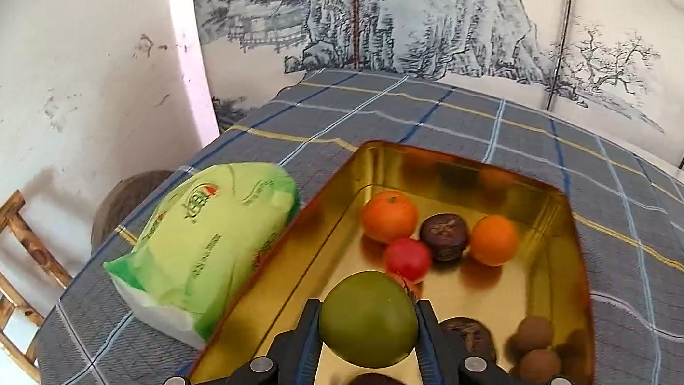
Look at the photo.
Query: If the green plastic packet at column 206, row 238 were pushed sideways toward the image's nearest edge, would it go left or right? Answer in JSON.
Result: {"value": "left"}
Query: To touch the green plastic packet at column 206, row 238, would the camera have to travel farther than the green fruit at column 369, row 325 is from it? Answer in JSON.
Result: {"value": "yes"}
Query: Sweeping your eyes left to right across the picture, which one do you see second, the green fruit at column 369, row 325 or the green plastic packet at column 206, row 238? Answer in JSON.
Result: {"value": "the green fruit"}
Query: With two side-by-side cameras at this spot, which would have the bigger pixel offset between views: the green plastic packet at column 206, row 238 or the green fruit at column 369, row 325? Answer in JSON.
Result: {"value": "the green fruit"}
